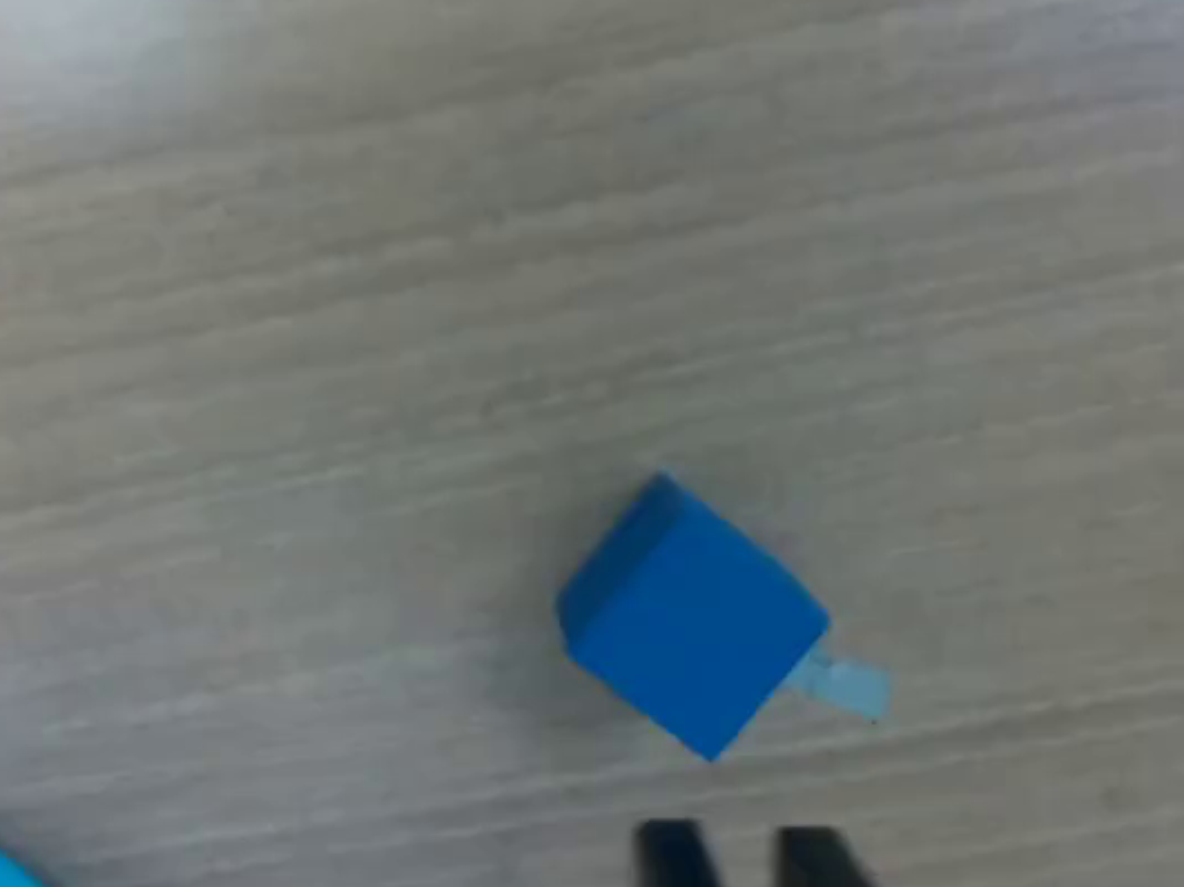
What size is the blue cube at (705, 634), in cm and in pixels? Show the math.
Real size ≈ 3.2 cm
Edges: (598, 549), (774, 690)
Size in pixels = √((774 - 598)² + (690 - 549)²) = 226 px
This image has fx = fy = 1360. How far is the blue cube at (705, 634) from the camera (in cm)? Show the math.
Depth = focal length · real size / size in pixels = 1360 · 3.2 / 226 = 19.3 cm
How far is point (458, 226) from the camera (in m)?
0.194
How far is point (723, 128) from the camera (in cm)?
19.1
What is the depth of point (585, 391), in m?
0.198
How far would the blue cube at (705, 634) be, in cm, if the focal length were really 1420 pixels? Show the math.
Depth = focal length · real size / size in pixels = 1420 · 3.2 / 226 = 20.1 cm
